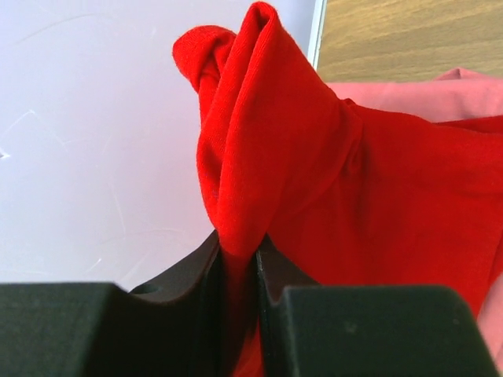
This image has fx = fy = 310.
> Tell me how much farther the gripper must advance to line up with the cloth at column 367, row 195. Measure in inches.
1.4
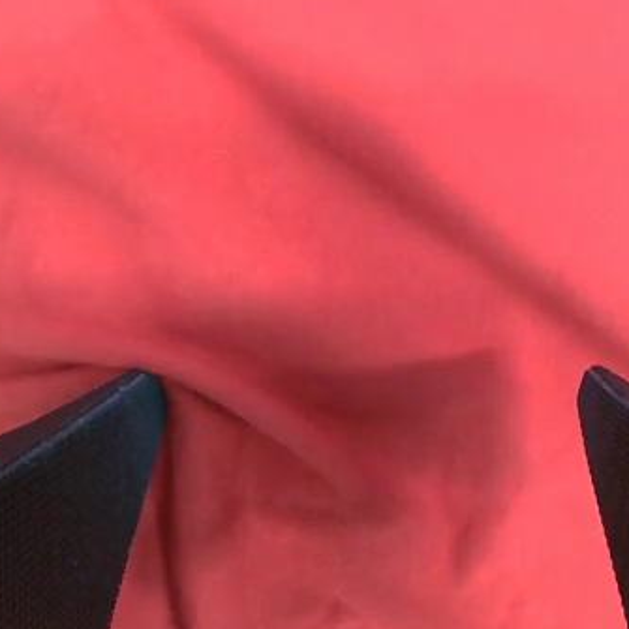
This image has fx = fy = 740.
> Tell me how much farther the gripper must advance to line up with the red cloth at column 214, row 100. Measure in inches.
1.6
